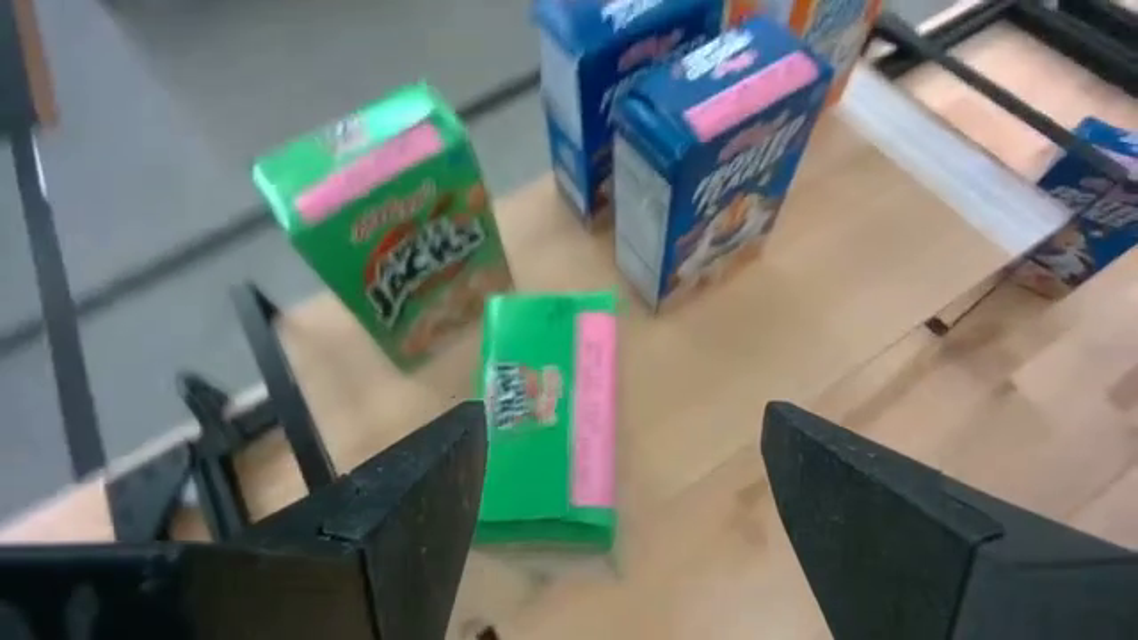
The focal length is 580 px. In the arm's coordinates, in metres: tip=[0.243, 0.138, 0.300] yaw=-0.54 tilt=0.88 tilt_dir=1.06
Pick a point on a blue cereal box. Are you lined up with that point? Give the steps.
Blue cereal box: at (717, 114)
Spot straight below the gripper: (620, 480)
Error right in the image ≈ 0.039 m
Error up in the image ≈ 0.124 m
Image right, in the arm's axes = (cos(yaw), sin(yaw)) = (cos(-0.54), sin(-0.54)) = (0.858, -0.514)
Image up, in the arm's axes = (-sin(yaw), cos(yaw)) = (0.514, 0.858)
Move = error right · image right + error up · image up = 0.039 · (0.858, -0.514) + 0.124 · (0.514, 0.858) = (0.097, 0.086) m
Target = tip + move = (0.243, 0.138) + (0.097, 0.086) = (0.340, 0.224) m
Distance to move = √(0.097² + 0.086²) = 0.130 m
Lined up (within 0.02 m)? 0.130 ≥ 0.02, so no
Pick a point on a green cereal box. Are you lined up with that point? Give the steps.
Green cereal box: at (374, 189)
Spot straight below the gripper: (620, 480)
Error right in the image ≈ -0.080 m
Error up in the image ≈ 0.102 m
Image right, in the arm's axes = (cos(yaw), sin(yaw)) = (cos(-0.54), sin(-0.54)) = (0.858, -0.514)
Image up, in the arm's axes = (-sin(yaw), cos(yaw)) = (0.514, 0.858)
Move = error right · image right + error up · image up = -0.080 · (0.858, -0.514) + 0.102 · (0.514, 0.858) = (-0.016, 0.129) m
Target = tip + move = (0.243, 0.138) + (-0.016, 0.129) = (0.227, 0.267) m
Distance to move = √((-0.016)² + 0.129²) = 0.130 m
Lined up (within 0.02 m)? 0.130 ≥ 0.02, so no
